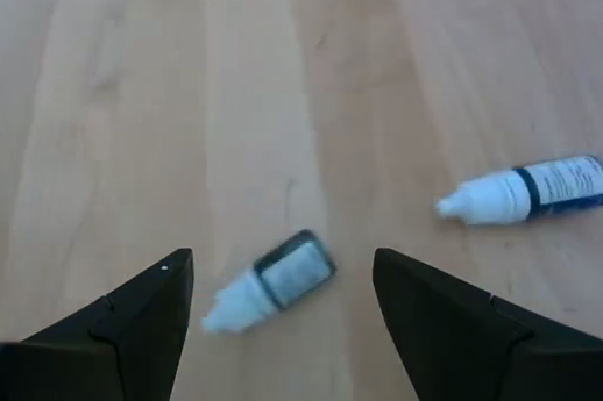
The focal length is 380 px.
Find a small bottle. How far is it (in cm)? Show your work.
Position in the image: (559, 186)
Endpoints: (519, 167), (528, 219)
Size in pixels = sqrt((528 - 519)^2 + (219 - 167)^2) = 53 px
Physical size: about 1.7 cm
Distance = focal length * physical size / size in pixels = 380 * 1.7 / 53 = 12.2 cm
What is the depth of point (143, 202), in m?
0.159
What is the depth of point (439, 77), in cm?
15.3
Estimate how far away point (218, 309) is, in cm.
12.4
